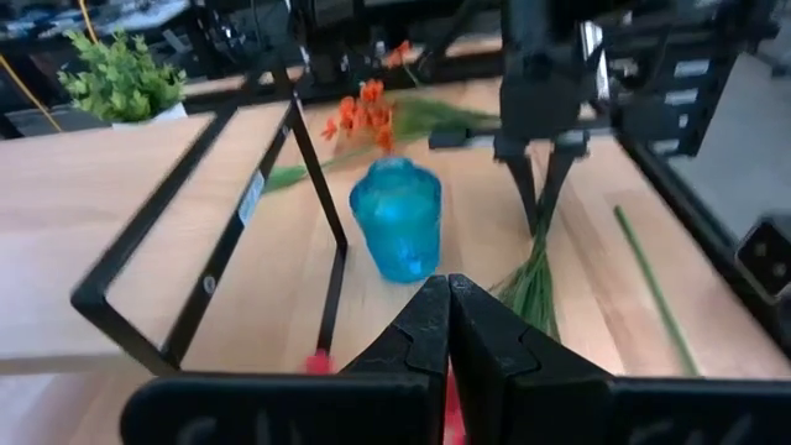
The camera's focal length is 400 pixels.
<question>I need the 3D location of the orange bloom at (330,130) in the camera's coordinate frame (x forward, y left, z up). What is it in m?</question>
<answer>(0.518, 0.089, 0.124)</answer>
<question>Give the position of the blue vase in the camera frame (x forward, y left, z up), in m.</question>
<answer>(0.292, 0.001, 0.022)</answer>
